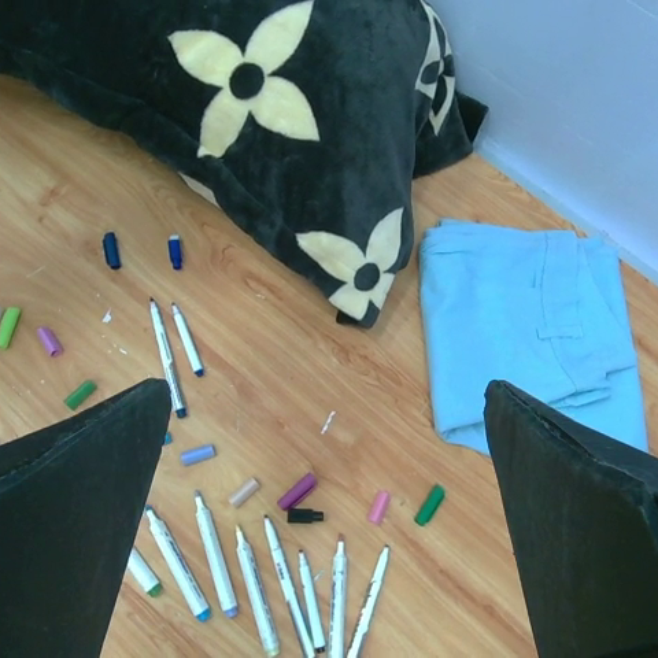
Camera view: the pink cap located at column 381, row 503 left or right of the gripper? right
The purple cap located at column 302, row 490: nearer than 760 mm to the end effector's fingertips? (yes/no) yes
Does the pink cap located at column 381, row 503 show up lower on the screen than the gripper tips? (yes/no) yes
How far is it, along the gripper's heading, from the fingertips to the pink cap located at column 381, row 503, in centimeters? 12.0 cm
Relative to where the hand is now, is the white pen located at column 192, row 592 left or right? left
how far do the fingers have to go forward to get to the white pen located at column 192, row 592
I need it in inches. 1.5 in
